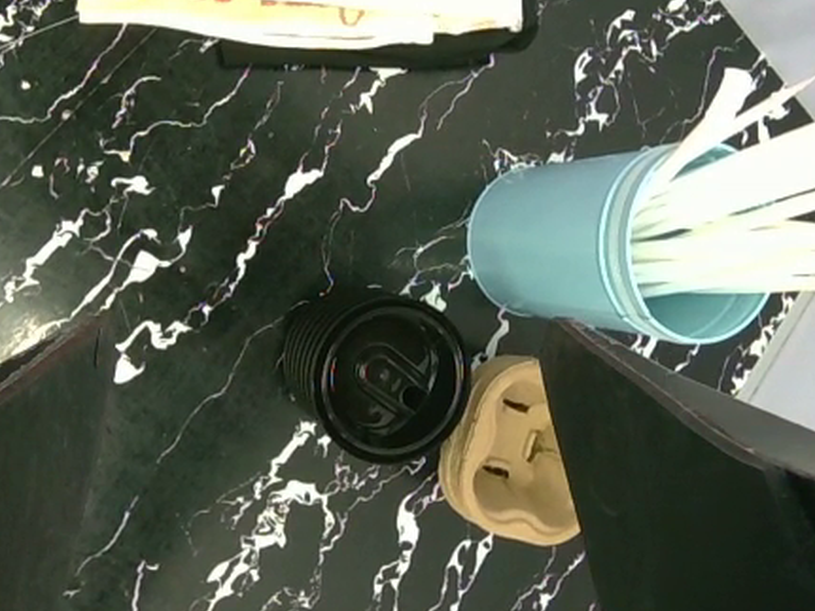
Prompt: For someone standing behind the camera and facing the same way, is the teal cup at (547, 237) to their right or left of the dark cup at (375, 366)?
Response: right

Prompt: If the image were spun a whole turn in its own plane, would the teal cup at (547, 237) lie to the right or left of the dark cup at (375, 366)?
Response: right

